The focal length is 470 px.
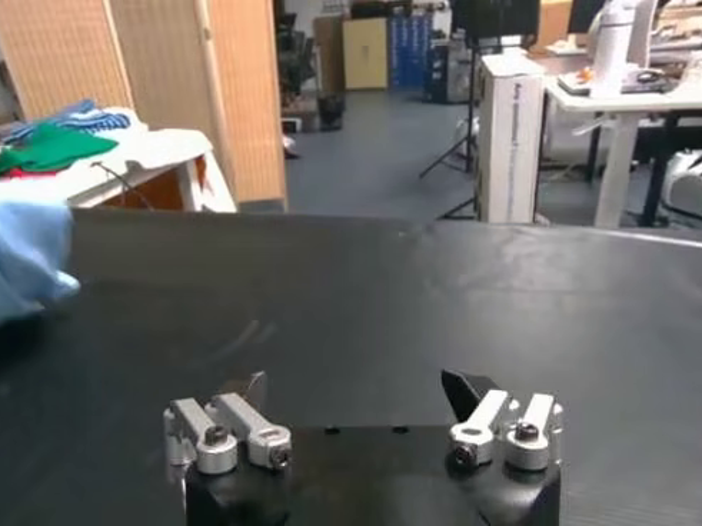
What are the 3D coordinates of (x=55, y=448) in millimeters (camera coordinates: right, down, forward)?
(-190, 118, 290)

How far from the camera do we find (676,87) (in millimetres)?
1172

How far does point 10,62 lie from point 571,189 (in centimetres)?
308.1

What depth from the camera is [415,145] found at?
14.052 ft

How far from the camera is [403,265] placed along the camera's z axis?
0.479m

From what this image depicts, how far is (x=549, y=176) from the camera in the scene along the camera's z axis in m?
3.214

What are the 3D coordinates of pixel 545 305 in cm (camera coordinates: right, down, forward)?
(16.3, 3.6, 40.1)

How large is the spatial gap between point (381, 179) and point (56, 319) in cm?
318.7

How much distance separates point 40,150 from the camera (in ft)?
3.034

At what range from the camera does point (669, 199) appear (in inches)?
96.16

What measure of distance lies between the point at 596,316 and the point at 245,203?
2.663 m

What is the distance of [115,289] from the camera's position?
0.472m

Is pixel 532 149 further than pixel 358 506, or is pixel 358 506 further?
pixel 532 149

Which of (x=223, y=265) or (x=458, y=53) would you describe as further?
(x=458, y=53)

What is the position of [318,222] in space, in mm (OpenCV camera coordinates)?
(-42, -51, 593)

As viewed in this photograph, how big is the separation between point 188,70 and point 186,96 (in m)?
0.118

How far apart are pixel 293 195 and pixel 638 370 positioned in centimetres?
308.0

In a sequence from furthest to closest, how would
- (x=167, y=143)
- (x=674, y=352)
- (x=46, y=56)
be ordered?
(x=46, y=56) → (x=167, y=143) → (x=674, y=352)

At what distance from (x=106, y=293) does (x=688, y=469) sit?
0.486 meters

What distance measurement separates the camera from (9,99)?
3578mm

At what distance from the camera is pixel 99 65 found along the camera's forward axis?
218.5cm

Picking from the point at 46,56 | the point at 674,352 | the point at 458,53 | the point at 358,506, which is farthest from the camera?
the point at 458,53

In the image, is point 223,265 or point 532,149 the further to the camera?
point 532,149
